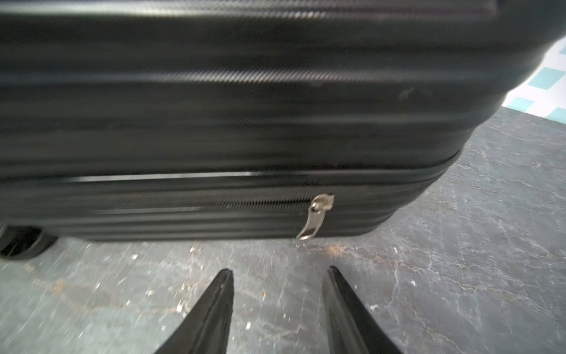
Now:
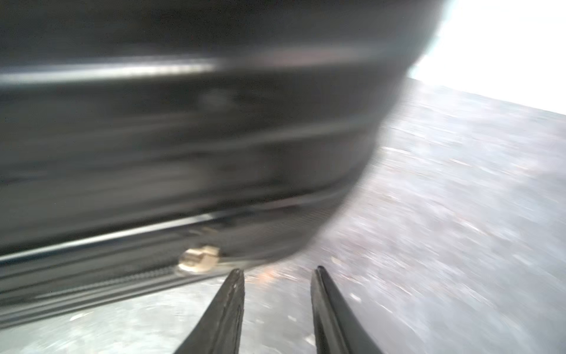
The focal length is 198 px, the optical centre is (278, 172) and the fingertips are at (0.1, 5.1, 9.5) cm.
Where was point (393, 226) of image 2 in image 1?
[451, 230]
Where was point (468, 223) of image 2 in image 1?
[531, 240]
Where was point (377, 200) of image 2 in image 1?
[436, 206]
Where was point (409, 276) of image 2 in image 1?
[466, 275]
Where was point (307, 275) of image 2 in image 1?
[369, 256]
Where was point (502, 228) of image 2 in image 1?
out of view
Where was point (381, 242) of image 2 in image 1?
[439, 242]
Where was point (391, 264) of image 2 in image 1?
[447, 261]
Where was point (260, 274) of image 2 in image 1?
[328, 247]
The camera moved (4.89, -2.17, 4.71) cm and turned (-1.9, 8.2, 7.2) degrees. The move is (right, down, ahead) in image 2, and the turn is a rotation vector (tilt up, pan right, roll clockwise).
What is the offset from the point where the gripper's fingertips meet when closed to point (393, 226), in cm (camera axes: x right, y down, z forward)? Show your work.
In image 1: (451, 230)
Lens distortion: small
Corrected for the turn = (451, 230) rotated by (1.9, -8.2, -7.2) degrees = (410, 199)
Shift in y = 199 - 226 = -27 px
Pixels from centre = 199 - 172 = 27 px
Depth = (focal length · move down - pixels from centre · move ahead) / shift = (198 · (-2.17) - 27 · 4.71) / (-27) = (-429.66 - 127.17) / (-27) = -556.83 / (-27) = 20.6 cm
Right of the camera ≈ 11.9 cm
Down from the camera ≈ 5.2 cm
Offset = (right, down, depth) - fingertips = (11.9, 5.2, 20.6) - (0.1, 5.1, 9.5) = (11.8, 0.1, 11.1) cm
Between the fingers? no
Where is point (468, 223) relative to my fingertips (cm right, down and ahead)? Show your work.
In image 1: (531, 240)
Lens distortion: small
Corrected for the turn = (531, 240) rotated by (1.9, -8.2, -7.2) degrees = (471, 198)
Shift in y = 198 - 223 = -25 px
Pixels from centre = 198 - 172 = 26 px
Depth = (focal length · move down - pixels from centre · move ahead) / shift = (198 · (-2.17) - 26 · 4.71) / (-25) = (-429.66 - 122.46) / (-25) = -552.12 / (-25) = 22.1 cm
Right of the camera ≈ 21.2 cm
Down from the camera ≈ 5.3 cm
Offset = (right, down, depth) - fingertips = (21.2, 5.3, 22.1) - (0.1, 5.1, 9.5) = (21.1, 0.2, 12.6) cm
Between the fingers? no
